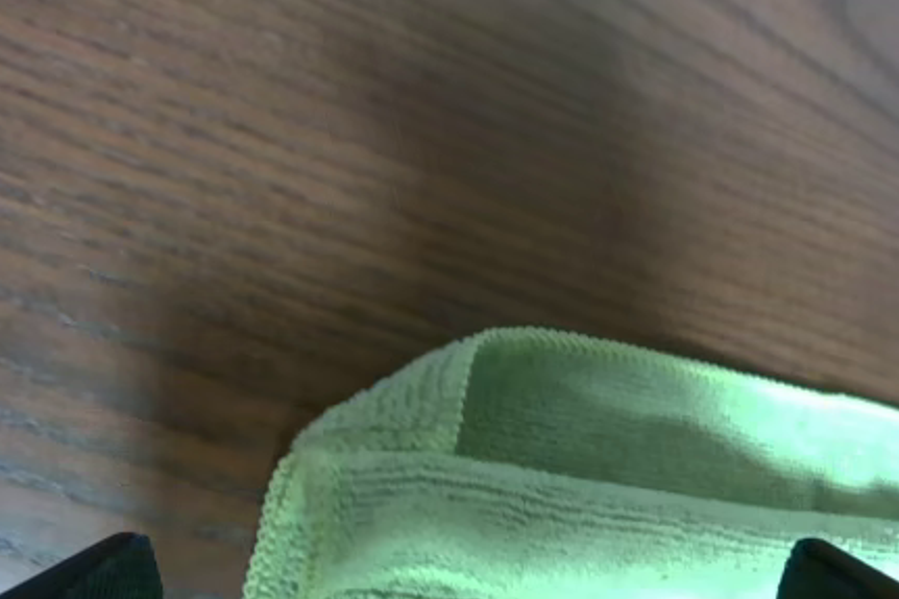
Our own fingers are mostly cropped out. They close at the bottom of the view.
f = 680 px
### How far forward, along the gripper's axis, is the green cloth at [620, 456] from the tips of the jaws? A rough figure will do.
Roughly 7 centimetres.

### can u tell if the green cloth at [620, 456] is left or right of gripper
Right.

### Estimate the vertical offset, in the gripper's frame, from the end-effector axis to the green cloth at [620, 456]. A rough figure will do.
4 centimetres down.

